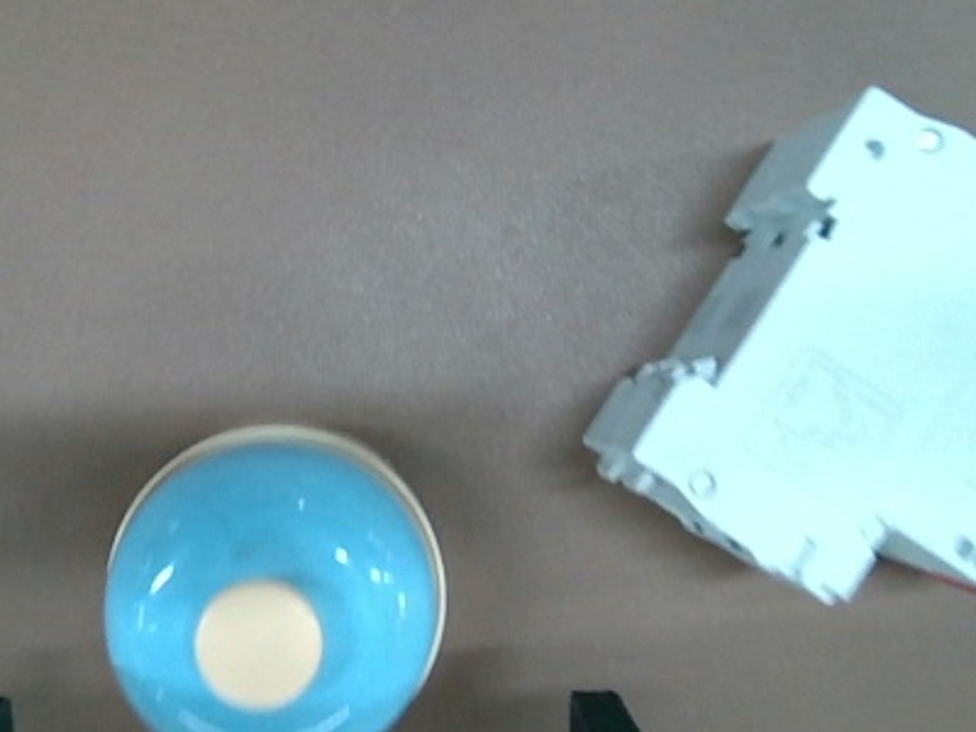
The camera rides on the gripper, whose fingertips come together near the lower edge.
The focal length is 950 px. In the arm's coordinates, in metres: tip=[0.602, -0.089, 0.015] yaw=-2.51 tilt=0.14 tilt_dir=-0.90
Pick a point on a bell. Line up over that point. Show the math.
Bell: pixel (274, 606)
Spot straight below the gripper: (291, 713)
Gap right in the picture ≈ -0.001 m
Gap up in the picture ≈ 0.023 m
Picture right, in the arm's axes = (cos(yaw), sin(yaw)) = (cos(-2.51), sin(-2.51)) = (-0.807, -0.590)
Picture up, in the arm's axes = (-sin(yaw), cos(yaw)) = (0.590, -0.807)
Move = gap right × picture right + gap up × picture up = -0.001 × (-0.807, -0.590) + 0.023 × (0.590, -0.807) = (0.014, -0.018) m
Goal = tip + move = (0.602, -0.089) + (0.014, -0.018) = (0.616, -0.107) m
Length of the move = √(0.014² + (-0.018)²) = 0.023 m
Lined up before the move (within 0.02 m)? 0.023 ≥ 0.02, so no
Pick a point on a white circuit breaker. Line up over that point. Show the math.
White circuit breaker: pixel (860, 379)
Spot straight below the gripper: (291, 713)
Gap right in the picture ≈ 0.095 m
Gap up in the picture ≈ 0.057 m
Picture right, in the arm's axes = (cos(yaw), sin(yaw)) = (cos(-2.51), sin(-2.51)) = (-0.807, -0.590)
Picture up, in the arm's axes = (-sin(yaw), cos(yaw)) = (0.590, -0.807)
Move = gap right × picture right + gap up × picture up = 0.095 × (-0.807, -0.590) + 0.057 × (0.590, -0.807) = (-0.043, -0.102) m
Goal = tip + move = (0.602, -0.089) + (-0.043, -0.102) = (0.559, -0.191) m
Length of the move = √((-0.043)² + (-0.102)²) = 0.111 m
Lined up before the move (within 0.02 m)? 0.111 ≥ 0.02, so no
